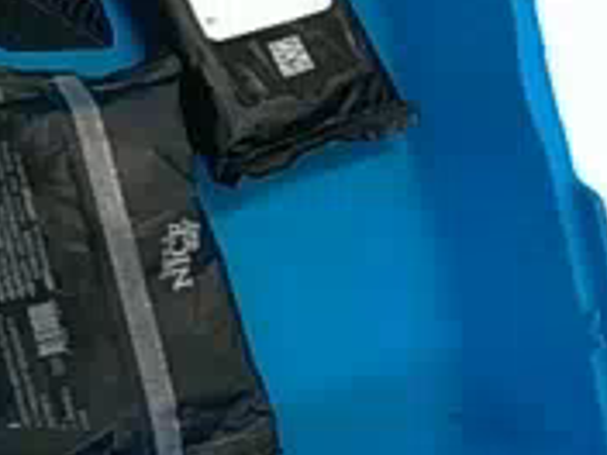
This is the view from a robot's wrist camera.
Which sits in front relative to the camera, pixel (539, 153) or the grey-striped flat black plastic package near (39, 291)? The grey-striped flat black plastic package near (39, 291) sits closer.
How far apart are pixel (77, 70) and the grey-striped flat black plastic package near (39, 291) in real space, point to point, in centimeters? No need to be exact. They're about 9 centimeters apart.
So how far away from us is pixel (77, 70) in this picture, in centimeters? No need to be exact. It's roughly 26 centimeters from the lens.
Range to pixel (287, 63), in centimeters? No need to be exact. Close to 27 centimeters.
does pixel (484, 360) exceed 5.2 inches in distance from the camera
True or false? true
